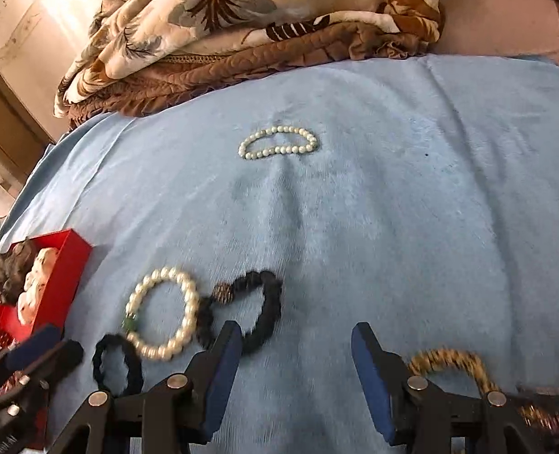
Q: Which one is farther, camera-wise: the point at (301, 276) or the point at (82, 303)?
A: The point at (82, 303).
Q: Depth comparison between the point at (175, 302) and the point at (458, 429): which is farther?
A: The point at (175, 302).
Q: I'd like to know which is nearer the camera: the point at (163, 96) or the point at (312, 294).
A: The point at (312, 294).
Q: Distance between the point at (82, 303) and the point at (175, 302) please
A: 124 millimeters.
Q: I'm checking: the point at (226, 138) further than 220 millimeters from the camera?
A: Yes.
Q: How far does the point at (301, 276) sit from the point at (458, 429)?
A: 119 millimeters.
